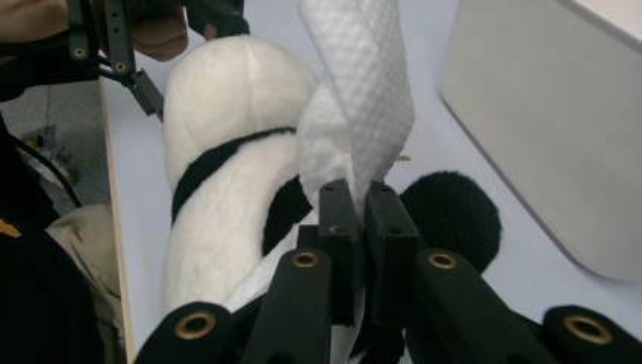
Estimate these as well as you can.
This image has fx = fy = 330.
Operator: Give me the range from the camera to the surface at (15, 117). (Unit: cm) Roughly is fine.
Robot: 135 cm.
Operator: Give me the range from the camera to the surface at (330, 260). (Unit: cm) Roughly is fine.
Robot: 7 cm.
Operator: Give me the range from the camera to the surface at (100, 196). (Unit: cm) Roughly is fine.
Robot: 111 cm.
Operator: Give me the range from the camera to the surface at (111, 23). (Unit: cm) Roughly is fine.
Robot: 20 cm.
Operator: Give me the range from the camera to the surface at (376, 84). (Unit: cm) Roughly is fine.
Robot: 10 cm.
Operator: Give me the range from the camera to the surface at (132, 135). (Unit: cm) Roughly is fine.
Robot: 34 cm.
